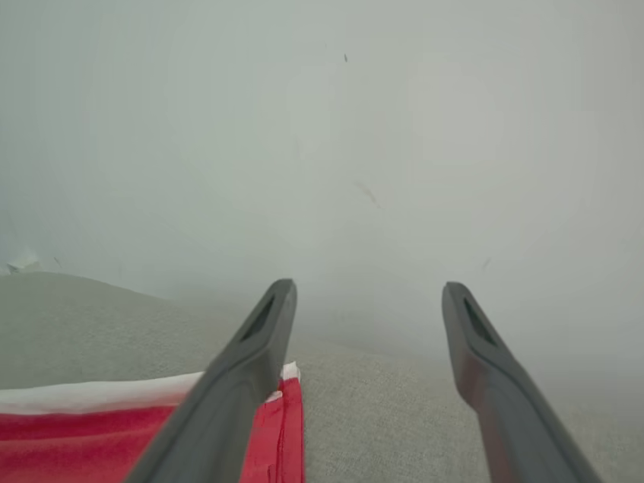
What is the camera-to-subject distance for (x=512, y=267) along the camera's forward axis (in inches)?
17.55

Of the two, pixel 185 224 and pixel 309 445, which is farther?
pixel 185 224

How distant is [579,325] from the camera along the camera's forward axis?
42.4 cm

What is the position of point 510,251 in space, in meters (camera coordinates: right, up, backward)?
(0.236, -0.012, -0.440)

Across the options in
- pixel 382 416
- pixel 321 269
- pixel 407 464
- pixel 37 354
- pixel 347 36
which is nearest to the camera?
pixel 407 464

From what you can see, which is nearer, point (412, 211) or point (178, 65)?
point (412, 211)

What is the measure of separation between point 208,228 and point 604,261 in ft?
2.085

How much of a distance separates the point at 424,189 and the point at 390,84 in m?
0.133

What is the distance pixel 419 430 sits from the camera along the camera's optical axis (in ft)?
0.716

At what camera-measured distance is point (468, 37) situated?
0.390 meters

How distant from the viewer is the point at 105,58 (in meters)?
0.702

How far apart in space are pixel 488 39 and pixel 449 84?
5.8 centimetres

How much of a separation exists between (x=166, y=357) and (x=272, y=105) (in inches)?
14.74

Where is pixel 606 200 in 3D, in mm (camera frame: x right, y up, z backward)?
(308, 47, -366)

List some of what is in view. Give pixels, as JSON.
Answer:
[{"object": "garment", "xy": [40, 452]}]

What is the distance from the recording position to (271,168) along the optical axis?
0.592 metres

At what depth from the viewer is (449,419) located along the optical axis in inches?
8.83

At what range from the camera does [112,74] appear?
70.7cm
